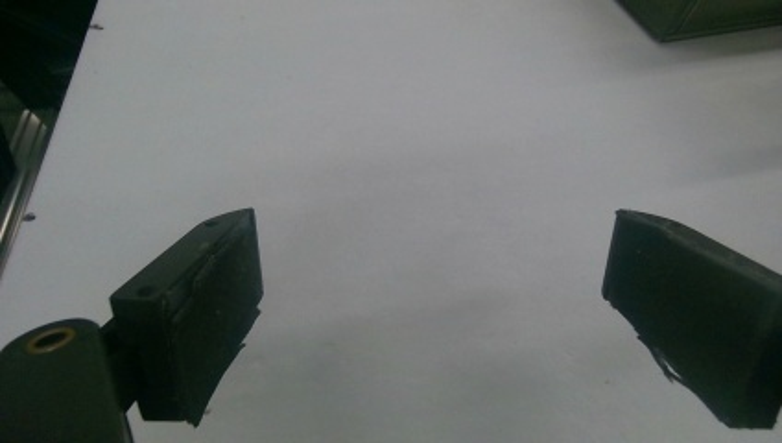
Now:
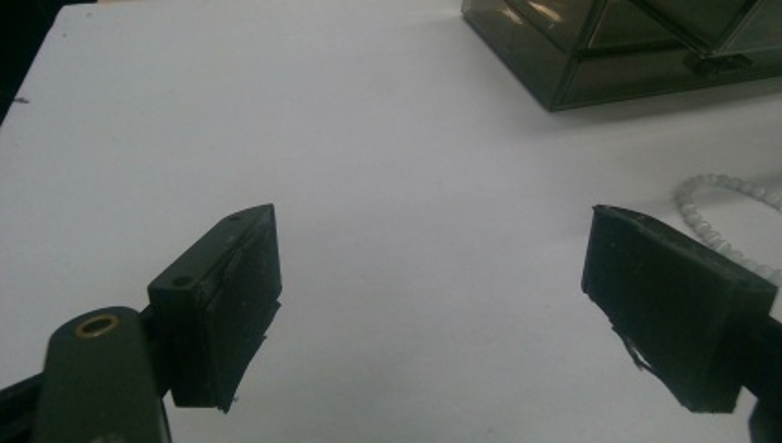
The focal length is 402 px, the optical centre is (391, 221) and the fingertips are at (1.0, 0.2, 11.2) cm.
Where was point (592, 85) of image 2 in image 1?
[717, 11]
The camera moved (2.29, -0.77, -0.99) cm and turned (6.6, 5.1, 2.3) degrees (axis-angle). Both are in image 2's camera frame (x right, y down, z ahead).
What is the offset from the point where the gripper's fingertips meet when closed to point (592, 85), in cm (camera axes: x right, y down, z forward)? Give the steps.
In image 1: (717, 11)
Lens distortion: small
With the camera's turn undone = (717, 11) rotated by (-6.6, -5.1, -2.3) degrees = (641, 67)
Shift in x = 641 - 592 = 49 px
Pixels from centre = 641 - 391 = 250 px
Depth = (focal length * move right - pixels from centre * move ahead) / shift = (402 * 2.29 - 250 * (-0.99)) / 49 = (920.58 - (-247.5)) / 49 = 1168.08 / 49 = 23.8 cm
Right of the camera: about 12.0 cm
Down from the camera: about -8.2 cm
From the fingertips = (right, down, depth) - fingertips = (12.0, -8.2, 23.8) - (1.0, 0.2, 11.2) = (11.0, -8.4, 12.6) cm
Between the fingers? no
